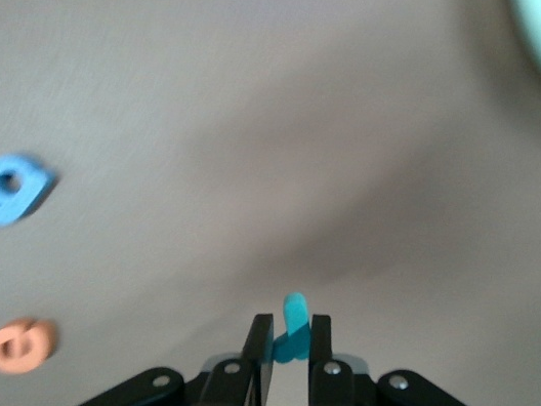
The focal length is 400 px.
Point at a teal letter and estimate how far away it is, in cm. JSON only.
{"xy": [292, 330], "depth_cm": 15.8}
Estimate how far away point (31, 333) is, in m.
0.194
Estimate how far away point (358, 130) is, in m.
0.211
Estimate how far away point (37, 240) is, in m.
0.193
